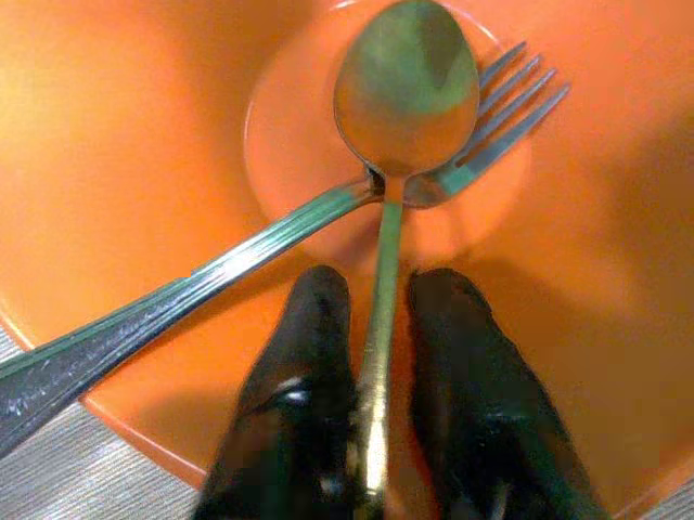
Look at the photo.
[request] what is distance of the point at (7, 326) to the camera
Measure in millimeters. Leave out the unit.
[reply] 88
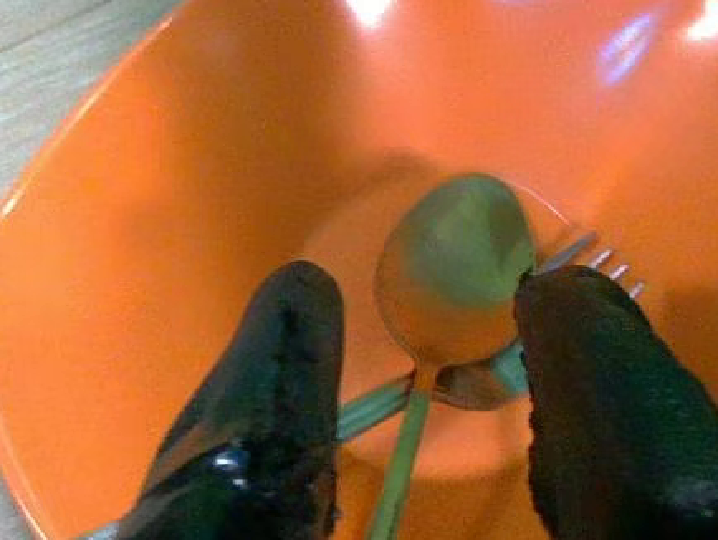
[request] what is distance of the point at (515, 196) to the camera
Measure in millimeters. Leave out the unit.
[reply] 182
